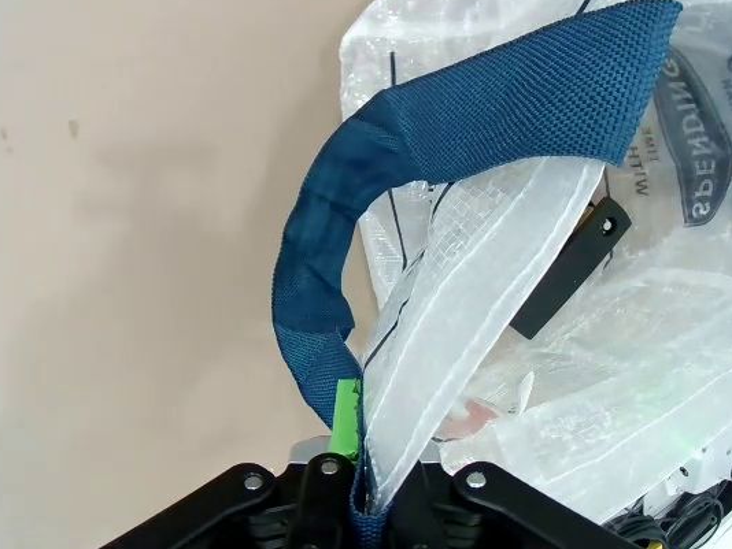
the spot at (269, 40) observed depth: 0.351 m.
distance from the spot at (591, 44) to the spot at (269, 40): 0.317 m.
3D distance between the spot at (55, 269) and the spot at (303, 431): 0.248 m.
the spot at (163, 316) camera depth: 0.367 m.
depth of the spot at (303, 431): 0.413 m.
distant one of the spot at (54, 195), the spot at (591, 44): The spot at (54, 195).
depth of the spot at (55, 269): 0.338 m.
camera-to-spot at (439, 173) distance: 0.128 m.
